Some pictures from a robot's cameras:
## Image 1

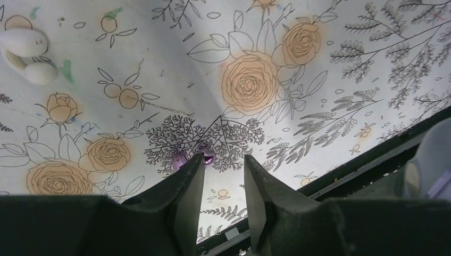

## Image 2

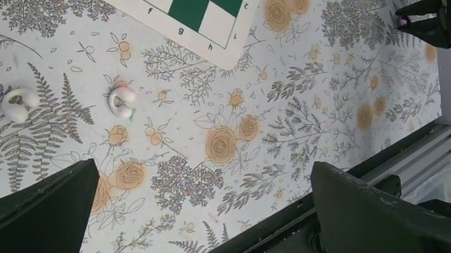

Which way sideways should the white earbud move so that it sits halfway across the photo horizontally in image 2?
right
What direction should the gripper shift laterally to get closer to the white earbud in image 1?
left
